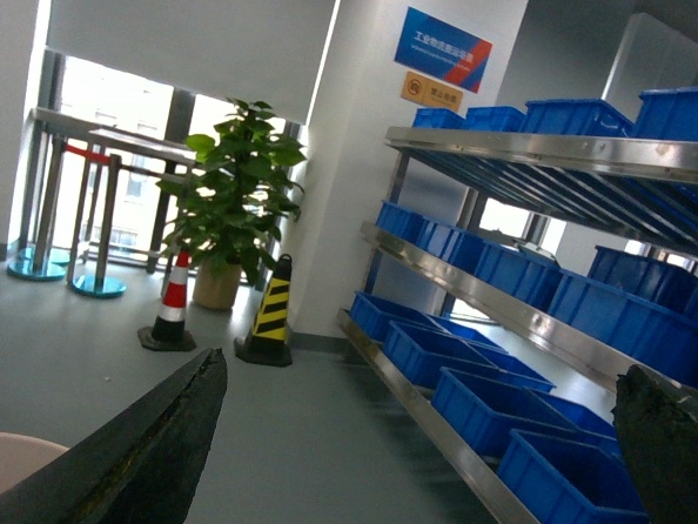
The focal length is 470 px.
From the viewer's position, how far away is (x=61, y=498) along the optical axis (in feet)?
0.21

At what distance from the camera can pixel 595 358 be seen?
1284mm

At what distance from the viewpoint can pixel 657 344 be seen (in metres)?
1.22

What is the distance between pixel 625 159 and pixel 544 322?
1.750 ft

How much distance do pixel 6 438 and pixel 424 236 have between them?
84.19 inches

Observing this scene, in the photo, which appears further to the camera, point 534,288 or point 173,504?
point 534,288

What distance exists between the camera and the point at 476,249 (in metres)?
2.02

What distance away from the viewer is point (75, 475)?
0.07 m

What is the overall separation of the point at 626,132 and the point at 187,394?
190.0 centimetres

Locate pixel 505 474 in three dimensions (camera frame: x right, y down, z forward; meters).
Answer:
(0.533, 0.724, 1.568)

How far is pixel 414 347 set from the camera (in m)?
2.22

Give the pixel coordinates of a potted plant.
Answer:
[233, 190]

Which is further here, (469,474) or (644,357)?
(469,474)

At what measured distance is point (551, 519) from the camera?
137.0cm

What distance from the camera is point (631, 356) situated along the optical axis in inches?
49.26

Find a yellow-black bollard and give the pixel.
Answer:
(270, 315)

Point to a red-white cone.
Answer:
(173, 303)

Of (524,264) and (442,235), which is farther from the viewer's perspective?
(442,235)

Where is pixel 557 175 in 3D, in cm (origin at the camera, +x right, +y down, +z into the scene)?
(83.0, -34.3, 186.2)

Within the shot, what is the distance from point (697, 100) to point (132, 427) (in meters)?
1.60
